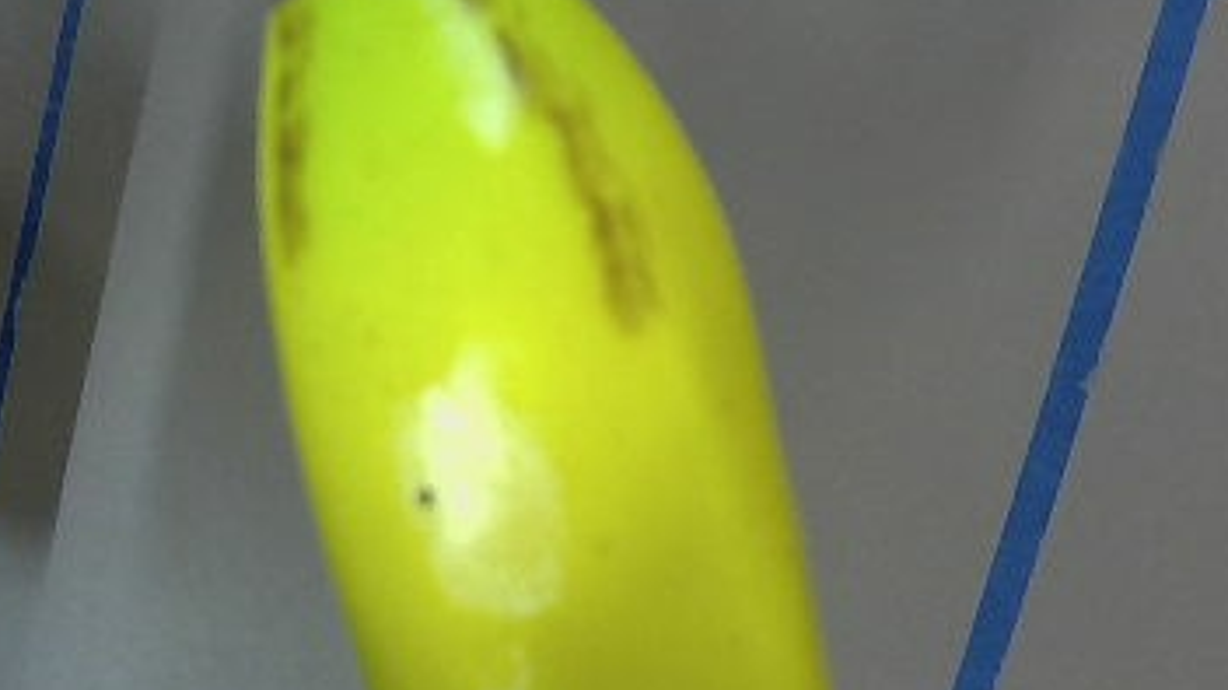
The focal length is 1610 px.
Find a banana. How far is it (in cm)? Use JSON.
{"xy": [565, 523], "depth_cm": 12.2}
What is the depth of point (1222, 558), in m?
0.38
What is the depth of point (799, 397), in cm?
44.0
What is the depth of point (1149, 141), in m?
0.39
